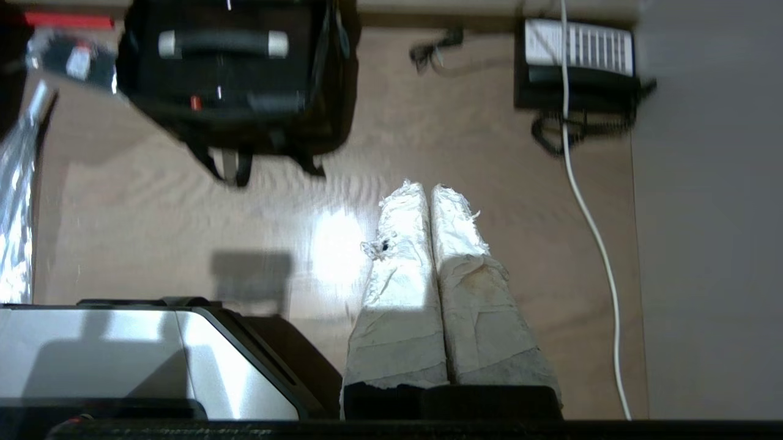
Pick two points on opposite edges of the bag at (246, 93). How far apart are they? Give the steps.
Actual size ≈ 33.4 cm
Endpoints: (123, 93), (345, 93)
Apparent size = 345 − 123 = 222 px
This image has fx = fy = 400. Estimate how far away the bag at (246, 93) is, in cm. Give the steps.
Distance from the camera = focal length × actual size / apparent size = 400 × 33.4 / 222 = 60.2 cm
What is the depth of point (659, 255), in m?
0.639
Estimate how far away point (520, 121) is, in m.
0.739
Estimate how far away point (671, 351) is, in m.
0.609
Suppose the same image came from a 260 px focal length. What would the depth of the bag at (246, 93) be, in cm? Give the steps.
Distance from the camera = focal length × actual size / apparent size = 260 × 33.4 / 222 = 39.1 cm
